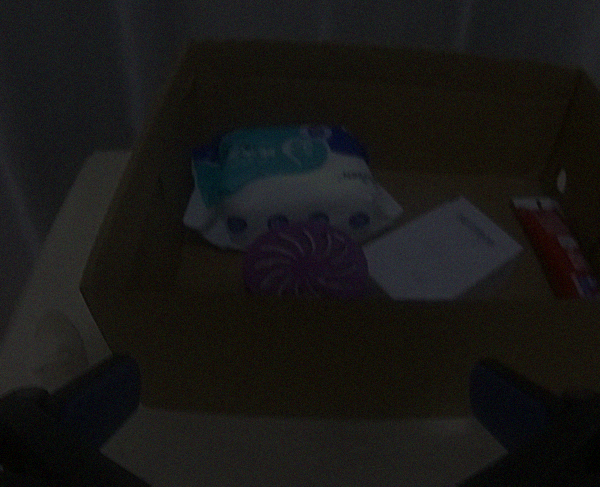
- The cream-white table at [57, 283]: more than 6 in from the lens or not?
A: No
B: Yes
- B
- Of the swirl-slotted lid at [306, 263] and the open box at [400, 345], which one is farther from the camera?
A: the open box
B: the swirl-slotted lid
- B
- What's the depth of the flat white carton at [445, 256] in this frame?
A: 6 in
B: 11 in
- B
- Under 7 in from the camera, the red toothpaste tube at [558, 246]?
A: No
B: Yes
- A
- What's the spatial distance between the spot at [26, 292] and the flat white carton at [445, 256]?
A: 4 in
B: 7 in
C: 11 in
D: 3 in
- C
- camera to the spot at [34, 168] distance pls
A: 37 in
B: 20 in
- B
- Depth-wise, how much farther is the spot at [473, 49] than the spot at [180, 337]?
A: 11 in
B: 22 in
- A
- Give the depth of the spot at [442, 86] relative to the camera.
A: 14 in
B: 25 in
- A
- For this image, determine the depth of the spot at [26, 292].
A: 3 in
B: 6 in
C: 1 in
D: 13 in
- D
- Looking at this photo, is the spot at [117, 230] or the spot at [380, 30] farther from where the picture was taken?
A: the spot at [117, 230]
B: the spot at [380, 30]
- B
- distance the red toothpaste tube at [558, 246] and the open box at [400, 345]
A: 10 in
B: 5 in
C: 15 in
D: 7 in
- D
